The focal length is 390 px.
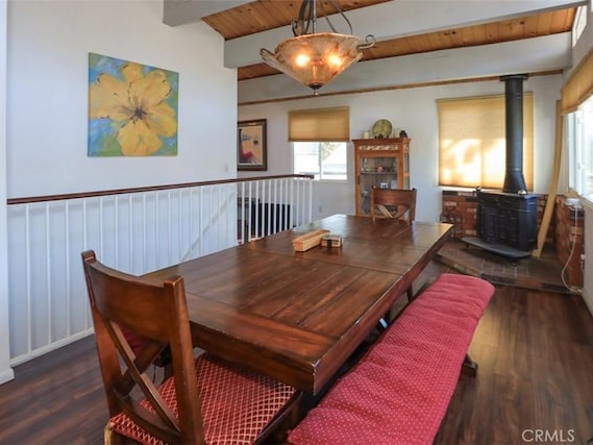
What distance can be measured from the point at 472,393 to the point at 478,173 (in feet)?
14.1

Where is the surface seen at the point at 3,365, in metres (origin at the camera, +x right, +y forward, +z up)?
(-1.70, 2.19, -0.83)

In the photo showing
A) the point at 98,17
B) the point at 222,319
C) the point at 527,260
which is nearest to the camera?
the point at 222,319

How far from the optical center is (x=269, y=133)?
7.55 metres

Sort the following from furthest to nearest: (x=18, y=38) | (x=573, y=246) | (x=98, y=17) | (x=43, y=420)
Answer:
(x=573, y=246)
(x=98, y=17)
(x=18, y=38)
(x=43, y=420)

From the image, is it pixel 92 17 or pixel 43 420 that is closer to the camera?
pixel 43 420

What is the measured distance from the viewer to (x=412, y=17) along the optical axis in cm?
355

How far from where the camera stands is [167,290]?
0.88 meters

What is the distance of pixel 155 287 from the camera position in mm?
898

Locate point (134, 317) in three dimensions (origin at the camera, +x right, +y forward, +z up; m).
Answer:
(-0.41, 0.98, -0.24)

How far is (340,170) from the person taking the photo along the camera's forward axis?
7.03 metres

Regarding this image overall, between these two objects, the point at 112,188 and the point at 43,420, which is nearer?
the point at 43,420

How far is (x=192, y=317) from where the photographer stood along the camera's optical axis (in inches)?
48.7

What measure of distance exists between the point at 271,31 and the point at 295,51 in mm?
2547

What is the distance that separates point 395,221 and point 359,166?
337 centimetres

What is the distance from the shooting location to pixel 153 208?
3.75 metres

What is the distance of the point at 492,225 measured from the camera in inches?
199

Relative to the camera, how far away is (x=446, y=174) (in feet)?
19.7

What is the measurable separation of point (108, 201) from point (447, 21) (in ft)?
11.1

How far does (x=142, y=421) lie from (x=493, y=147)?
18.9 feet

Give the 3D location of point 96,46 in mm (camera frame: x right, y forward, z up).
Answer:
(-1694, 3218, 1490)

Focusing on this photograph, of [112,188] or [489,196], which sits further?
[489,196]

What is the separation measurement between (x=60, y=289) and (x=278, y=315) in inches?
99.2
